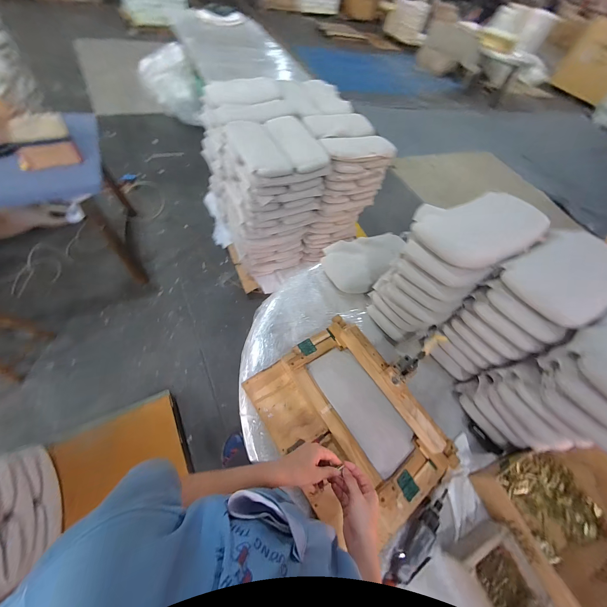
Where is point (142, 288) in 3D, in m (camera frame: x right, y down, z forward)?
(-1.129, -0.106, 1.805)

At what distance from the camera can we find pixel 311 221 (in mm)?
1677

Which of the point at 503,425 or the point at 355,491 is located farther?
the point at 503,425

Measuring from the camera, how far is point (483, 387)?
78.6 cm

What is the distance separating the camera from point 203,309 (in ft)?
5.823

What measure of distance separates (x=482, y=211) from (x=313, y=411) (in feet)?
2.974

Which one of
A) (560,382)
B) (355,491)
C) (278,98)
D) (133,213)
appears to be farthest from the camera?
(133,213)

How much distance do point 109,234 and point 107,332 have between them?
618 mm

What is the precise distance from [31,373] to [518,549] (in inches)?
87.17

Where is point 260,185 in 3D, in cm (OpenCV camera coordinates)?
(-20.7, -56.8, 123.4)

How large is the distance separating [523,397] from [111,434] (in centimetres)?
161.9

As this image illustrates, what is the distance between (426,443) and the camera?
680mm

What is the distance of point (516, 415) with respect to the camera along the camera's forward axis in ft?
2.227

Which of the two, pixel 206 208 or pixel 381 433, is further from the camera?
pixel 206 208

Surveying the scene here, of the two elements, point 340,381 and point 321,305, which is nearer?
point 340,381

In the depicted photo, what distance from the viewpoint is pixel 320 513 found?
0.646 meters

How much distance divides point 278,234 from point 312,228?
0.277m

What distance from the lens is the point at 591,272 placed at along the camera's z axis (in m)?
0.753

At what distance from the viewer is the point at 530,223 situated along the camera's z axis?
79.1 centimetres

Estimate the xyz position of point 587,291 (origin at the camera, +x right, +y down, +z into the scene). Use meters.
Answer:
(0.843, -0.036, 0.762)

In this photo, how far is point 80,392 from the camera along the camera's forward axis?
1.458m

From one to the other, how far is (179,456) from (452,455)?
125.4 cm

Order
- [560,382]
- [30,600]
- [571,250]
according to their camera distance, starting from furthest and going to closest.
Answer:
[571,250], [560,382], [30,600]
